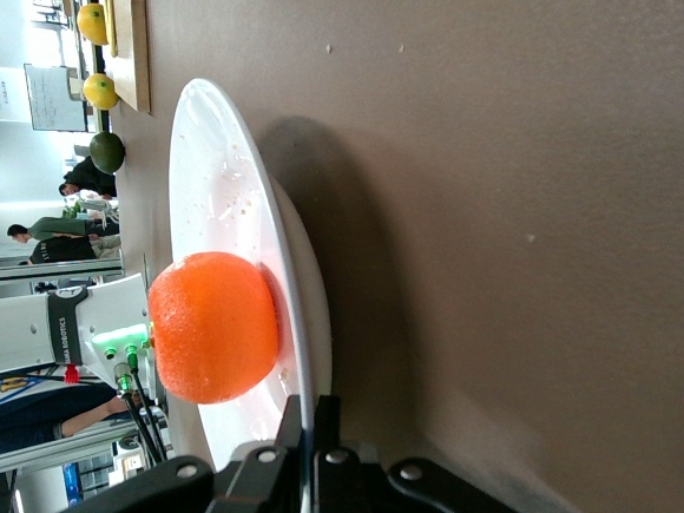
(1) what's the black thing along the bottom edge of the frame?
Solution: gripper jaws
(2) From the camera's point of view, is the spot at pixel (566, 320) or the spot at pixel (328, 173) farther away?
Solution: The spot at pixel (328, 173).
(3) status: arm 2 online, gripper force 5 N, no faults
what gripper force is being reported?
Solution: 5 N
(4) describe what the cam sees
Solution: A sideways view of a tabletop with fruit and a white dish near a black gripper, with a robot arm and people in the background.
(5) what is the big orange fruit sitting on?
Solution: a white plate
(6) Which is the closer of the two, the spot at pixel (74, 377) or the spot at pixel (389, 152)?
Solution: The spot at pixel (389, 152).
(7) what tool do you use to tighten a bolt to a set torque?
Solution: a torque wrench
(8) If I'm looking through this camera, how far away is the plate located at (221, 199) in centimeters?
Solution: 26.3 centimetres.
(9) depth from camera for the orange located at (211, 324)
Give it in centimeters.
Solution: 19.0 centimetres.
